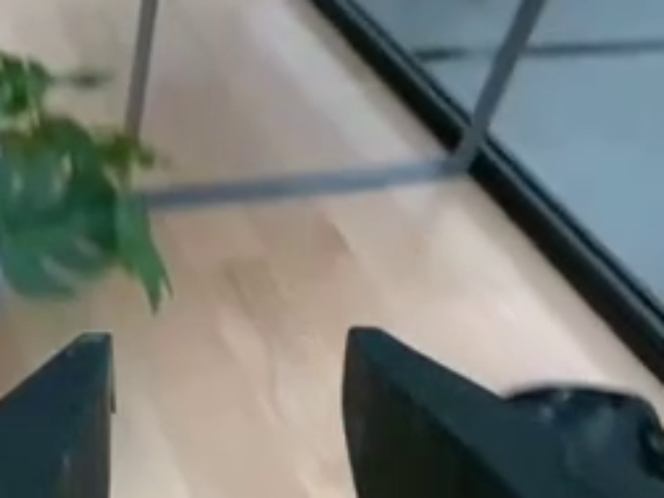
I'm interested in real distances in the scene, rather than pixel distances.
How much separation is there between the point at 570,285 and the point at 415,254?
0.282ft

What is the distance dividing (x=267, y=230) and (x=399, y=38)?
0.772ft

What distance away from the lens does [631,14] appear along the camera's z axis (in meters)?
3.087

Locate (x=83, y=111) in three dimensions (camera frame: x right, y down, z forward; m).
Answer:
(-0.148, -0.082, 0.490)

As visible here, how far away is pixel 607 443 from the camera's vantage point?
39.2 centimetres

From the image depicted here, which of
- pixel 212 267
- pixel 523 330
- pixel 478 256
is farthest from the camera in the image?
pixel 478 256

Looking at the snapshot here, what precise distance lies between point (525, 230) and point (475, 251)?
4.1cm

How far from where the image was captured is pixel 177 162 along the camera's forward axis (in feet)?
1.576

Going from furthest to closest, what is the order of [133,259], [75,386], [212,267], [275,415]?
[212,267] > [275,415] > [133,259] > [75,386]

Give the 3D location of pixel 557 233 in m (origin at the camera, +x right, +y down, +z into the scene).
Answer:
(0.120, -0.009, 0.510)

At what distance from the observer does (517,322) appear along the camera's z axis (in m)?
0.467

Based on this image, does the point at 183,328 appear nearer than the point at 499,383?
Yes

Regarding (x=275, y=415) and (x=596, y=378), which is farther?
(x=596, y=378)

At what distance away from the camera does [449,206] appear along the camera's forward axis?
20.63 inches

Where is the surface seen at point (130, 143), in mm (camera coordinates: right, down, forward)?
(-95, -50, 391)

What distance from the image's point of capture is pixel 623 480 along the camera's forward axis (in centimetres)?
7.4

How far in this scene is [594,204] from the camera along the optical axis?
219.6 cm

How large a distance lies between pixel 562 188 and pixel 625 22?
1.090 meters

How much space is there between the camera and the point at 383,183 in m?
0.523

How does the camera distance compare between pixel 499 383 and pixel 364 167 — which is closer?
pixel 499 383

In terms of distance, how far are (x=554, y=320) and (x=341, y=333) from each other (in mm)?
121

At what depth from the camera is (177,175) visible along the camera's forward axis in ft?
1.550

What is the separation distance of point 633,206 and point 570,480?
2.270m
